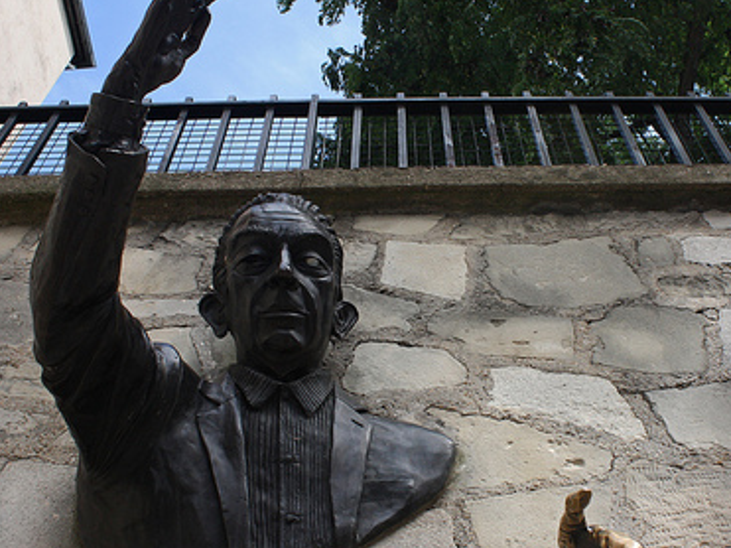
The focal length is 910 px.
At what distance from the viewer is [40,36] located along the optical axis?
571 inches

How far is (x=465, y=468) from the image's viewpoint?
2096mm

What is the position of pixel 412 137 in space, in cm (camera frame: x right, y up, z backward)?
(19, 54, -365)

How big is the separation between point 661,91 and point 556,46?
1.50 metres

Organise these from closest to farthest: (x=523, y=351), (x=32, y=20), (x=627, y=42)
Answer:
(x=523, y=351) → (x=627, y=42) → (x=32, y=20)

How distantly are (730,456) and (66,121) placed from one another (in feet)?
9.39

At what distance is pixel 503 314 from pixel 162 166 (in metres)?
1.45

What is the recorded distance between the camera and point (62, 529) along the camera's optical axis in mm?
2011

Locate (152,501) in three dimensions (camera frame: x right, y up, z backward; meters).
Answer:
(-0.43, -0.46, -1.88)

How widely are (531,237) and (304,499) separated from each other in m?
1.26

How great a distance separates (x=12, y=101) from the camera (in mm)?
13037

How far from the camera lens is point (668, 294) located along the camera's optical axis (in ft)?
8.46

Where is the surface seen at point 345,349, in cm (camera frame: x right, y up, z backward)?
(-5, -20, -242)

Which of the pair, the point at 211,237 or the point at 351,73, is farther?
the point at 351,73

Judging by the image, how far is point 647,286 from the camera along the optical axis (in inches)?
103

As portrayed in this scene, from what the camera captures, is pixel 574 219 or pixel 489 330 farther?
pixel 574 219

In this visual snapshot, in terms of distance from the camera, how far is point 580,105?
3698 mm

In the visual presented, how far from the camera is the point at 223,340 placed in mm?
2498

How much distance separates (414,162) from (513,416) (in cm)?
148

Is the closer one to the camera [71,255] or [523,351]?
[71,255]

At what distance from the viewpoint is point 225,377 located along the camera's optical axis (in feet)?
7.08

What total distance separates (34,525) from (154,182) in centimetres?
125

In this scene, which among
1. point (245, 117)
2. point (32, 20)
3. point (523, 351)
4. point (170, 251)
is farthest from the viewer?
point (32, 20)
